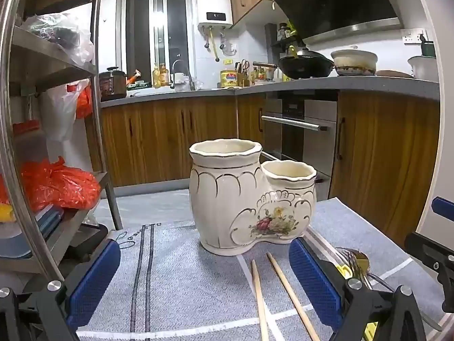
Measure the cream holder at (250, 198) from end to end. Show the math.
Physical size ≈ 13.6 cm
Endpoints: (251, 247), (253, 141)
Size in pixels = √((253 - 251)² + (247 - 141)²) = 106 px
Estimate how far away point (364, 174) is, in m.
0.519
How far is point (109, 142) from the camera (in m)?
1.488
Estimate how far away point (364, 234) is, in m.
0.250
